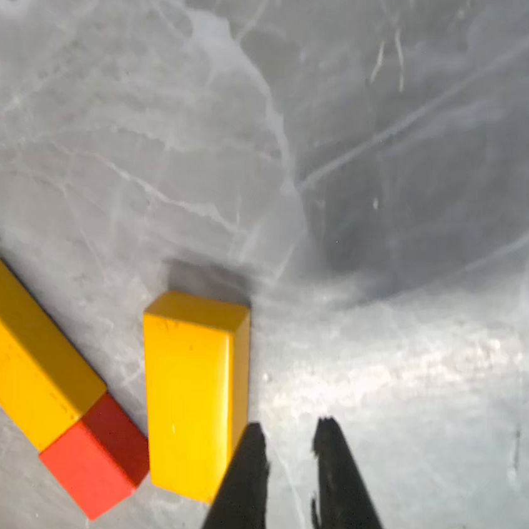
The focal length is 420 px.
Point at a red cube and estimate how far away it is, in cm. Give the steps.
Location: (95, 460)
Edges: (64, 488), (137, 427)
Size in the image = sqrt((137 - 64)^2 + (488 - 427)^2) = 95 px
Real size ≈ 3.4 cm
Depth = focal length * real size / size in the image = 420 * 3.4 / 95 = 15.0 cm
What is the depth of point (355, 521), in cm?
6.6
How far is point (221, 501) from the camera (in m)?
0.071
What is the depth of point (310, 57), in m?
0.107
